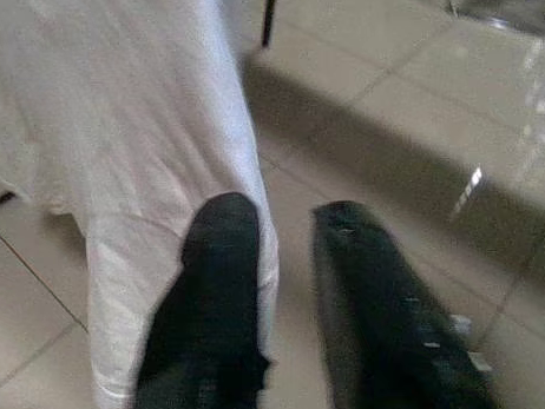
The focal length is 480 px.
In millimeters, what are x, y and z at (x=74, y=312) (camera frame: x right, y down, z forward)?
(-348, 191, 831)

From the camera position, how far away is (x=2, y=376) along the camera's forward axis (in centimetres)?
76.8

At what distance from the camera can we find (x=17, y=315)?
823 millimetres

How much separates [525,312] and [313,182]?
0.483 meters

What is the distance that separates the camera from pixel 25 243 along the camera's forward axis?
2.978 feet

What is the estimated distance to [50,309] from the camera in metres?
0.834

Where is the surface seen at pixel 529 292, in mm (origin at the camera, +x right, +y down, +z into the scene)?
(495, 170, 958)

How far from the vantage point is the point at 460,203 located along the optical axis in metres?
1.082

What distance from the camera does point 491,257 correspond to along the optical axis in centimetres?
99.8

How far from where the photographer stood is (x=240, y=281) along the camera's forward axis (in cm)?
7.0

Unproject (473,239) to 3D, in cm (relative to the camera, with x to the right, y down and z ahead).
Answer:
(41.7, 7.2, 102.1)

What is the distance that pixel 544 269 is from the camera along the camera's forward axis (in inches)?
38.99

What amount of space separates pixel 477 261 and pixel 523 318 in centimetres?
13.1

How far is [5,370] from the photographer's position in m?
0.772
